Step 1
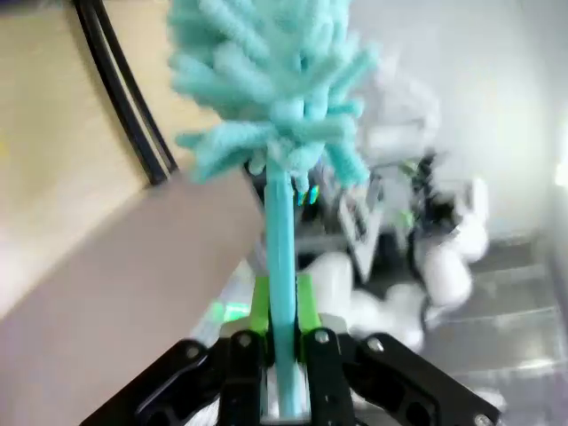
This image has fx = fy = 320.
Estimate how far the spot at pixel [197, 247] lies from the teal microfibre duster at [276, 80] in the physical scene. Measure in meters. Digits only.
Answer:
0.70
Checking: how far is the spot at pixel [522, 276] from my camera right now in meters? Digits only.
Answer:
3.00
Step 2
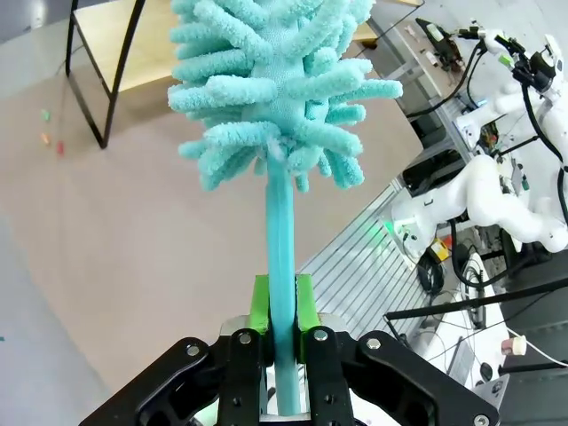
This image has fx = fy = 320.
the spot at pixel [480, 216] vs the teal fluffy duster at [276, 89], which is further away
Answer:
spot at pixel [480, 216]
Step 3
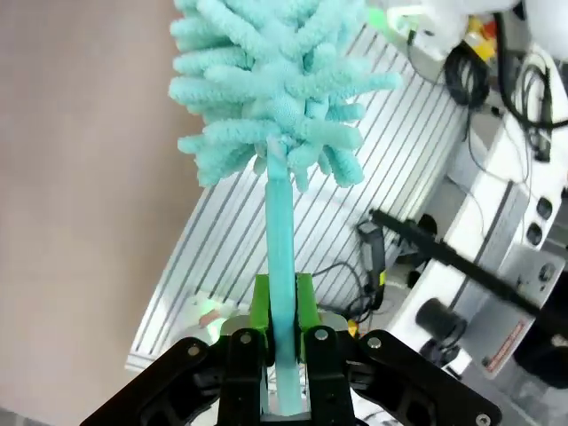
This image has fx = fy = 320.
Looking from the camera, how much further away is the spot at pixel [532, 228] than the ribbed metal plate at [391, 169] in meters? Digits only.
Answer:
0.15
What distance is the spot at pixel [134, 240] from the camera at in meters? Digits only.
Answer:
0.36
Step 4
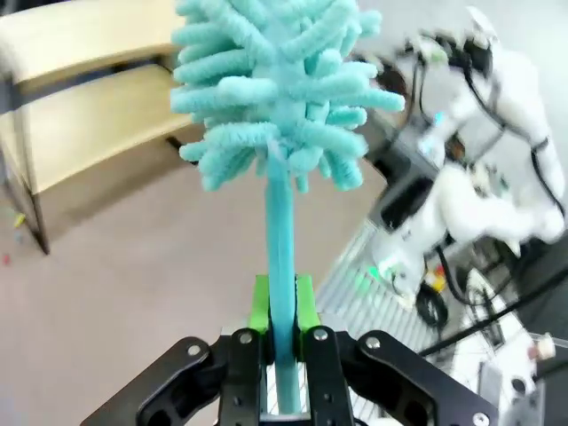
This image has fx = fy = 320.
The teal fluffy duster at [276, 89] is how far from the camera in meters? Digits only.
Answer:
0.09
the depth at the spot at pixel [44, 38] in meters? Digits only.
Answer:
0.26
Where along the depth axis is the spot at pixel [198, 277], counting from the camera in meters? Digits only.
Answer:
0.58
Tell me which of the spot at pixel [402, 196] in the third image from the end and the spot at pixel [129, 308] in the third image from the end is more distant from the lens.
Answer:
spot at pixel [402, 196] in the third image from the end
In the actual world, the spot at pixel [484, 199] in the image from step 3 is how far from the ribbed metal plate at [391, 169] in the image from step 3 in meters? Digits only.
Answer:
0.24
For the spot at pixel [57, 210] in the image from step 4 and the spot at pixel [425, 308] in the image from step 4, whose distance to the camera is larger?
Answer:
spot at pixel [425, 308] in the image from step 4
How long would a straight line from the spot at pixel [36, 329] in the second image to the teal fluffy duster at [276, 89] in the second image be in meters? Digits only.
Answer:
0.51
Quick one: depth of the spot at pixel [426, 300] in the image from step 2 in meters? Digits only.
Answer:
1.11
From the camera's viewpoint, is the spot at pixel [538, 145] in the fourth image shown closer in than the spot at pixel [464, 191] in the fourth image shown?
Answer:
Yes
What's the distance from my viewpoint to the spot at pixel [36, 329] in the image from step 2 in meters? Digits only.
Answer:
0.37
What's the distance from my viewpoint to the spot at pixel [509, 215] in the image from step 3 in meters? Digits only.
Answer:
0.69
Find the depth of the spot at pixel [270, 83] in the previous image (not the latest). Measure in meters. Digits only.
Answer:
0.09
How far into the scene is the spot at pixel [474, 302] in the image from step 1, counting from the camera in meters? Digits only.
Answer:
3.04
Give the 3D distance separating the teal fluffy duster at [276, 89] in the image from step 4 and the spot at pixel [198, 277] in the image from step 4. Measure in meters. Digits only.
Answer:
0.53
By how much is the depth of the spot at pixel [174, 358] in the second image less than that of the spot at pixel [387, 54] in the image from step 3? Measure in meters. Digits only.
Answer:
0.45
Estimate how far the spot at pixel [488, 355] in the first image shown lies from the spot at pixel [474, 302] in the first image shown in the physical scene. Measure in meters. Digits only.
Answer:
0.68
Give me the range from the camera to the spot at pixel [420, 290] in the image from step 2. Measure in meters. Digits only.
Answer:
1.10
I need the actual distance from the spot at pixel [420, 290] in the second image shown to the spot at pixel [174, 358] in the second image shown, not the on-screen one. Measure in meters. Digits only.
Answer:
1.16
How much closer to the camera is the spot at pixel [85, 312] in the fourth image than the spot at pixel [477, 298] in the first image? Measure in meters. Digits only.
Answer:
2.61
